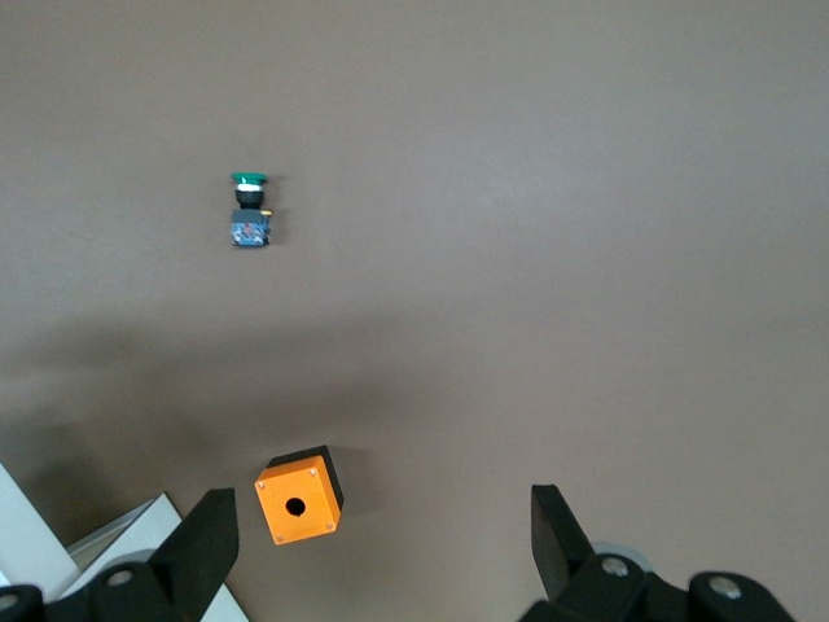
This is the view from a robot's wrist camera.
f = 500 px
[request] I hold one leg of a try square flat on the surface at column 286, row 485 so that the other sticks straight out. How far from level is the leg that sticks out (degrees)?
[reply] Roughly 88°.
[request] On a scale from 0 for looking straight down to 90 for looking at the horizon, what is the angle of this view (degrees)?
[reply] Roughly 9°.
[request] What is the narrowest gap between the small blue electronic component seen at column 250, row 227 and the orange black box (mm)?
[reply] Roughly 242 mm.
